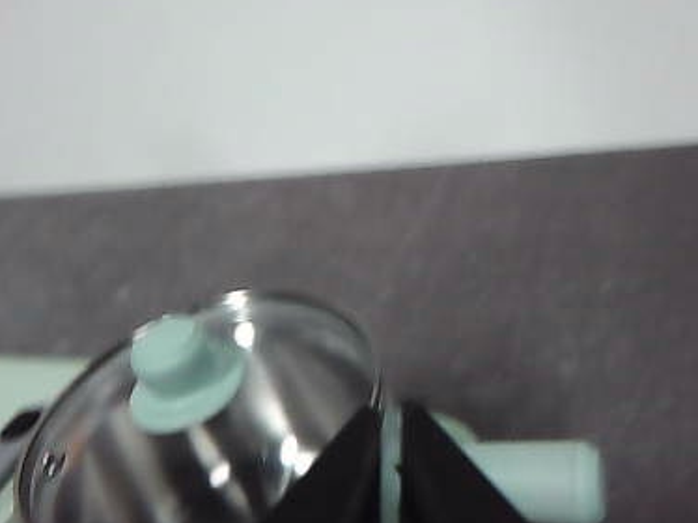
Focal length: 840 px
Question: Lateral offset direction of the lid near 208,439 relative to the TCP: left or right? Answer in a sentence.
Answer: Pretty sure it's left.

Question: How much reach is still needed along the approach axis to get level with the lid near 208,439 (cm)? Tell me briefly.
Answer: About 17.7 centimeters, forward only.

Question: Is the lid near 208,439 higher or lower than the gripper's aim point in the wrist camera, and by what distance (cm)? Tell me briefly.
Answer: Approximately 12.6 centimeters down.

